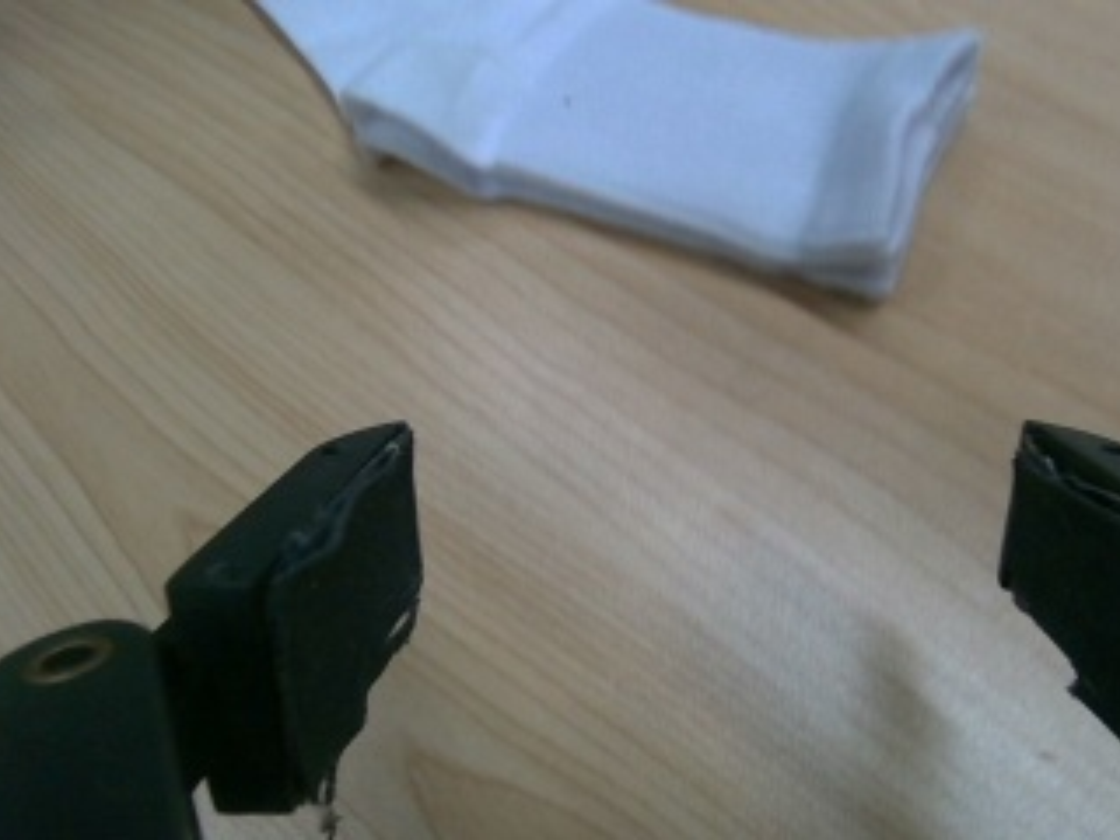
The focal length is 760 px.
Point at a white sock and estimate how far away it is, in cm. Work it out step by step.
Location: (736, 138)
Edge pixels: (341, 107), (933, 165)
Size in the image = √((933 − 341)² + (165 − 107)²) = 595 px
Physical size ≈ 15.0 cm
Depth = focal length × physical size ÷ size in the image = 760 × 15.0 ÷ 595 = 19.2 cm
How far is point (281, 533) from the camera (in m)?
0.070
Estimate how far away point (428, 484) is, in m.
0.161
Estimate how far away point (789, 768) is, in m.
0.129
